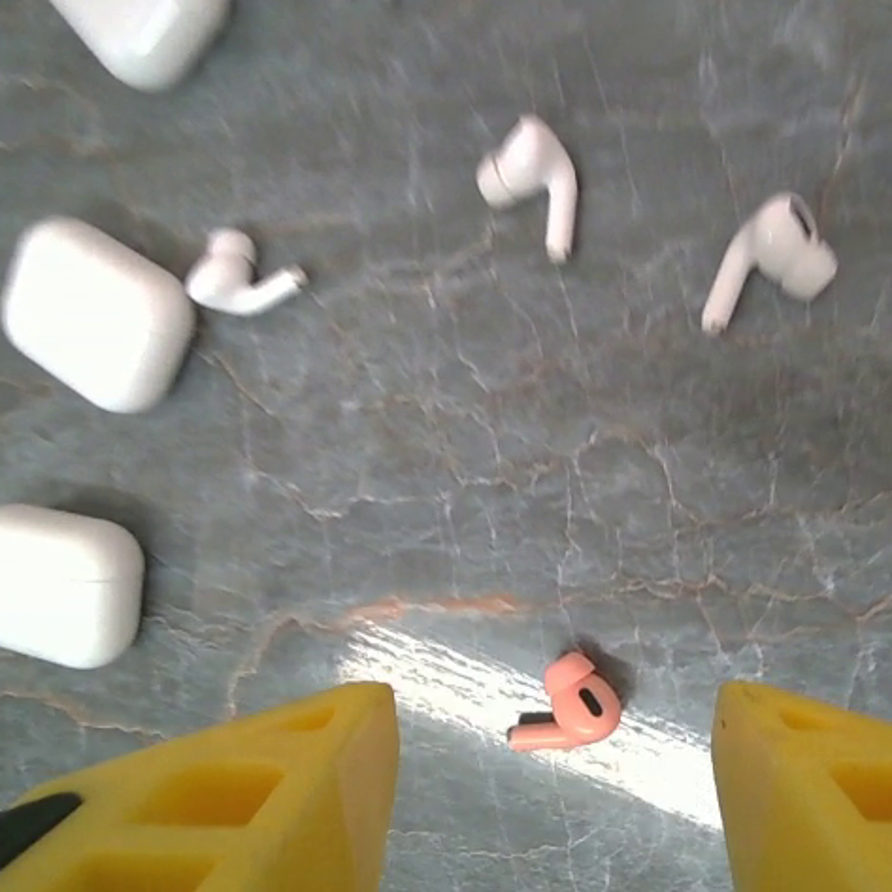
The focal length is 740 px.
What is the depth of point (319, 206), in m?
0.204
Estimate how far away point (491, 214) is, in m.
0.188
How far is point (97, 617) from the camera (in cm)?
21.1
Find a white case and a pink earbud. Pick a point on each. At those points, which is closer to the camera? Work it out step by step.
White case: pixel (51, 579), depth ≈ 21.2 cm
Pink earbud: pixel (585, 702), depth ≈ 17.3 cm
Comparison: 17.3 < 21.2
Closer to the camera: pink earbud
